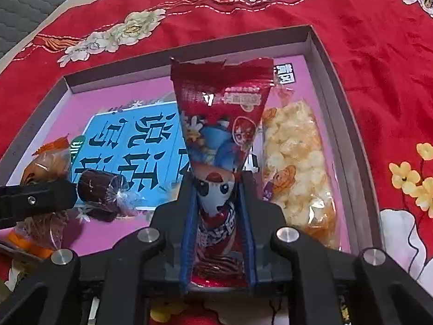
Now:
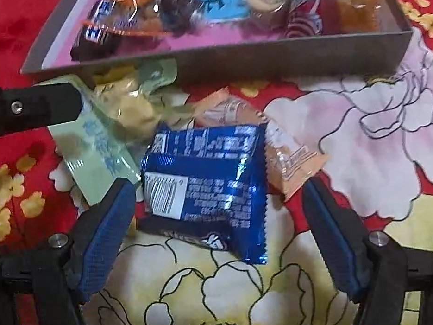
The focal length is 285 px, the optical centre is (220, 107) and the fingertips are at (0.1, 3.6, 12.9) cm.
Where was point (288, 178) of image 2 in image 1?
out of view
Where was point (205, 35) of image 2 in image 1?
[129, 226]
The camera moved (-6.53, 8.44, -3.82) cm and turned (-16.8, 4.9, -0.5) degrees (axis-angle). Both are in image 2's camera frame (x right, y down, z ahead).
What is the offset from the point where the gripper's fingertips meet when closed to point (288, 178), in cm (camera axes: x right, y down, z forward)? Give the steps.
In image 1: out of view, so can't triangulate
Depth by eye ≈ 13.6 cm
Right of the camera ≈ 3.4 cm
Down from the camera ≈ 3.5 cm
Offset = (right, down, depth) − fingertips = (3.4, 3.5, 13.6) − (0.1, 3.6, 12.9) = (3.3, -0.1, 0.7) cm
Would closing now pinch that exact spot? maybe
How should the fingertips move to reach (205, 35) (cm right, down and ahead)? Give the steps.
In image 1: (129, 226)
Lens distortion: too large to triangulate
Depth by eye ≈ 21.9 cm
Right of the camera = (x − centre x) × depth / focal length = (205 − 220) × 21.9 / 285 = -1.2 cm
Down from the camera = (y − centre y) × depth / focal length = (35 − 107) × 21.9 / 285 = -5.5 cm
Offset = (right, down, depth) − fingertips = (-1.2, -5.5, 21.9) − (0.1, 3.6, 12.9) = (-1.3, -9.1, 9.0) cm
Would closing now pinch that exact spot? no
